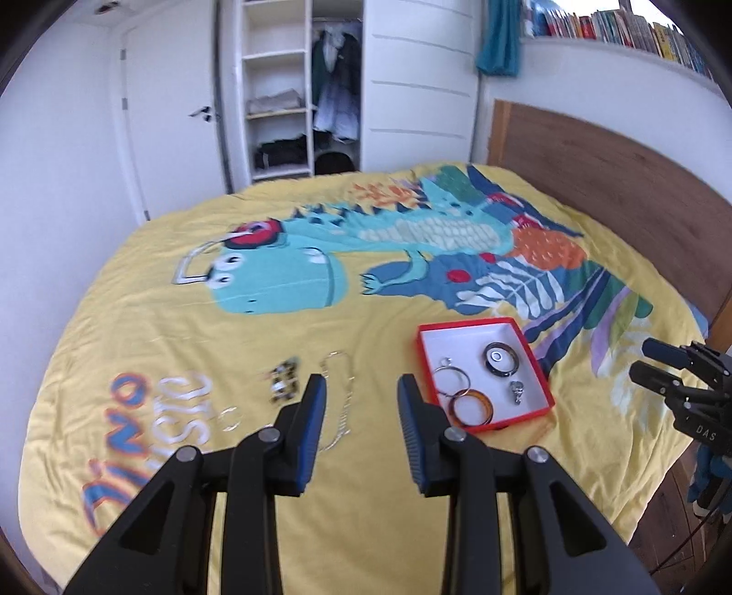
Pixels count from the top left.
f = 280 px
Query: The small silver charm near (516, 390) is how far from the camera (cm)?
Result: Approximately 41.9 centimeters.
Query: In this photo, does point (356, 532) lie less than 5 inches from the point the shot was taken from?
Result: No.
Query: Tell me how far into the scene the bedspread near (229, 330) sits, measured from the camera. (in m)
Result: Approximately 0.516 meters.
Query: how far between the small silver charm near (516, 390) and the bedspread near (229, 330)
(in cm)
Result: Approximately 54.8 centimeters.
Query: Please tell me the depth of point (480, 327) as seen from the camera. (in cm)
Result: Approximately 51.4 centimeters.
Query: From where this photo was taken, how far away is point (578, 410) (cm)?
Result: Approximately 36.9 centimeters.
